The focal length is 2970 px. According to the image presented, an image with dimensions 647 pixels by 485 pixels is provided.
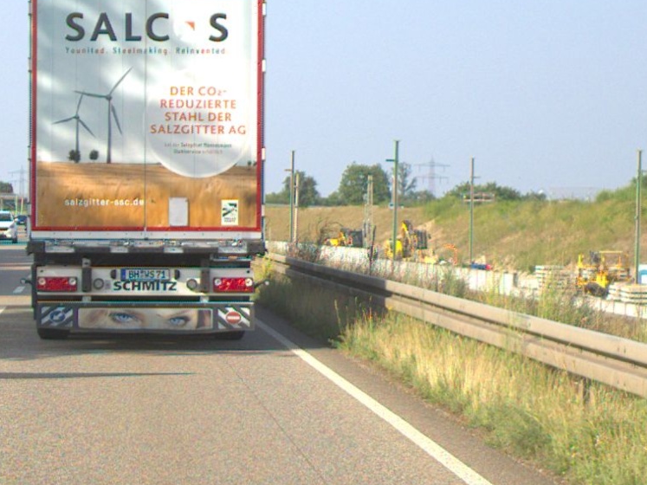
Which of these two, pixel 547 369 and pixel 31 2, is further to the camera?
pixel 31 2

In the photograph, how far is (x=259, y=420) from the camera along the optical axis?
70.5ft

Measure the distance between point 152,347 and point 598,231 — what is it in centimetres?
1064

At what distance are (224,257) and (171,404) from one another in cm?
1064

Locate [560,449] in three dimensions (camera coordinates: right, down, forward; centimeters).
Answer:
(144, 125, 1810)

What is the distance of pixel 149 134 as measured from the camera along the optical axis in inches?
1213

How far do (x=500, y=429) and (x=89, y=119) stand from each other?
432 inches

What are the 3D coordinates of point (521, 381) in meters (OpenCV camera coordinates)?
(1.39, 0.97, 20.93)

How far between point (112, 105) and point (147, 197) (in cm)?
104

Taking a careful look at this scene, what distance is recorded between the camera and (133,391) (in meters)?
24.7

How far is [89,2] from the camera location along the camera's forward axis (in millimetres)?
30729

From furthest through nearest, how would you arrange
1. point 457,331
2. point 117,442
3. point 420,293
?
1. point 420,293
2. point 457,331
3. point 117,442

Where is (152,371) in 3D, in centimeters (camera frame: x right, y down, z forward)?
(-159, 119, 2743)

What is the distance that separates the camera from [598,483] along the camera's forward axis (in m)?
16.7

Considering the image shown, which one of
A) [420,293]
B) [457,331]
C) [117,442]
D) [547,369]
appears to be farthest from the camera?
[420,293]

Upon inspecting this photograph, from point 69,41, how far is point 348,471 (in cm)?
1392

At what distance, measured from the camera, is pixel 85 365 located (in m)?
28.3

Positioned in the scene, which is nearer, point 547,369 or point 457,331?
point 547,369

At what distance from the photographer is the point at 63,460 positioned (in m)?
18.0

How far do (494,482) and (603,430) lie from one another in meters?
0.80

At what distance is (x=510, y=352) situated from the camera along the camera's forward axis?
24.3 m

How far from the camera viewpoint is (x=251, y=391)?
24.8 metres

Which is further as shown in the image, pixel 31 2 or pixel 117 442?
pixel 31 2
